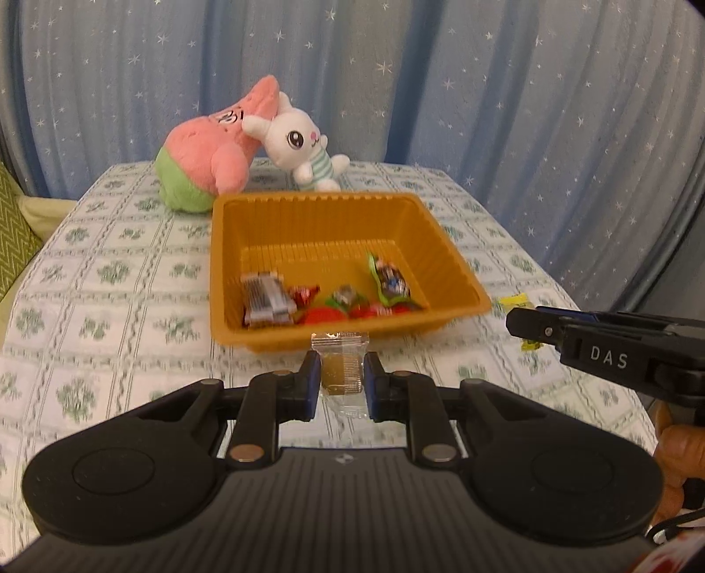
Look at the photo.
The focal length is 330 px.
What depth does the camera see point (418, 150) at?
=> Looks like 77.9 cm.
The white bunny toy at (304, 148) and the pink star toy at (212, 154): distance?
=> Approximately 14.3 cm.
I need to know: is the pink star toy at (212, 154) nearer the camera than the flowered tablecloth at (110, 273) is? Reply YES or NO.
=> NO
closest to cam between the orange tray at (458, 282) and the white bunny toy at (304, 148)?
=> That's the orange tray.
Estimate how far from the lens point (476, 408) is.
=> Maybe 7.8 cm.
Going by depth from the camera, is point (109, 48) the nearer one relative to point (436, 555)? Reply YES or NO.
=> NO
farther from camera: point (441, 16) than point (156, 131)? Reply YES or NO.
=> NO
